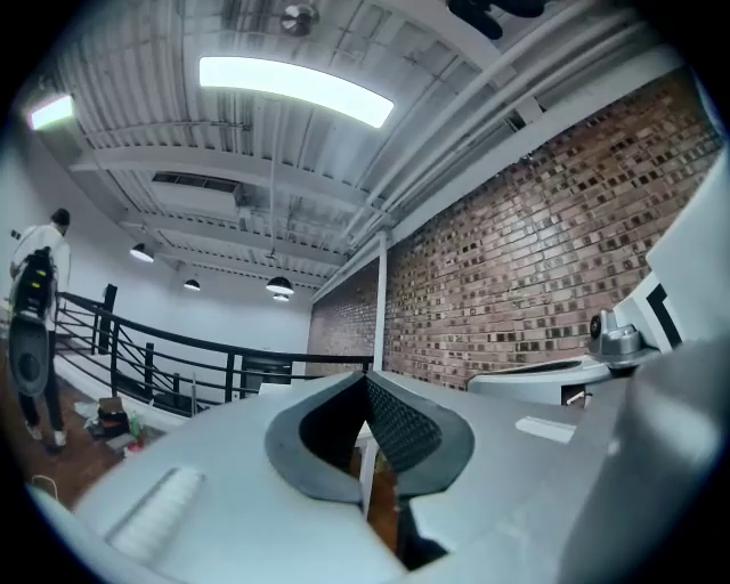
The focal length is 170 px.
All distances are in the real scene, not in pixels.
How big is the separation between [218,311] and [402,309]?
224.03 inches

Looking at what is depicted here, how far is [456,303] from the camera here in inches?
48.56

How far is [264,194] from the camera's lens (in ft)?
6.915

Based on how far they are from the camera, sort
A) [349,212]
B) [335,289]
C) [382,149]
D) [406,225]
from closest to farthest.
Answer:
[382,149]
[406,225]
[349,212]
[335,289]

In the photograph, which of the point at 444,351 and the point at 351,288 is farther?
the point at 351,288

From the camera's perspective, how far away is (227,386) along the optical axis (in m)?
1.240

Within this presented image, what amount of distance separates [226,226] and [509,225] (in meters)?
4.325

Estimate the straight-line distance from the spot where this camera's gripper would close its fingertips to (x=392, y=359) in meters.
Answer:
1.852

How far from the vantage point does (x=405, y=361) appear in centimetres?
160.5

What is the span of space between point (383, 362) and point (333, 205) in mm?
1978

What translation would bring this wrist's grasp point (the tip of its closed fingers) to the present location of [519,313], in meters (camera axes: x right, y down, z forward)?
(0.900, 0.091, 0.693)

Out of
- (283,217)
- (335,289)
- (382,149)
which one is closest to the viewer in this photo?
(382,149)

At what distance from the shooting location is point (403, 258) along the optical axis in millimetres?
1978

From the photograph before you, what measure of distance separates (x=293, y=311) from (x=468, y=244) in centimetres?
550.9

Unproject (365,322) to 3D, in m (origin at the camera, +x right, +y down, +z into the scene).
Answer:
(0.016, 0.508, 2.550)

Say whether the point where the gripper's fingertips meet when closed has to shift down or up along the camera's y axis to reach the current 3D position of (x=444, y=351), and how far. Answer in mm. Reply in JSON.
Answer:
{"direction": "down", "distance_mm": 448}

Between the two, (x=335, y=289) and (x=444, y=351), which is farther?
(x=335, y=289)

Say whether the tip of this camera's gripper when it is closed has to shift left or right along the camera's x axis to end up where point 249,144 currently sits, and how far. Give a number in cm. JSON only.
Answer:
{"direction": "left", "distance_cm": 128.4}

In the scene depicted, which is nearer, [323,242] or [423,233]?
[423,233]

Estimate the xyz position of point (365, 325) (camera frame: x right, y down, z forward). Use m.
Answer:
(0.016, 0.556, 2.527)

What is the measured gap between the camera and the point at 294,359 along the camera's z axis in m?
1.589

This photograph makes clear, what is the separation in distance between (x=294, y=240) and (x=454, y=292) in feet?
10.642

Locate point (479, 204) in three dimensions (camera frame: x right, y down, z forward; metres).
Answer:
(0.911, -0.664, 1.137)

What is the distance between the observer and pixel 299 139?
4.607 ft

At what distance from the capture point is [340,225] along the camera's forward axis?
276.6 centimetres

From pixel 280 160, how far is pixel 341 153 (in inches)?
29.19

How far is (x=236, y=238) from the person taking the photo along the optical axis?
2.921m
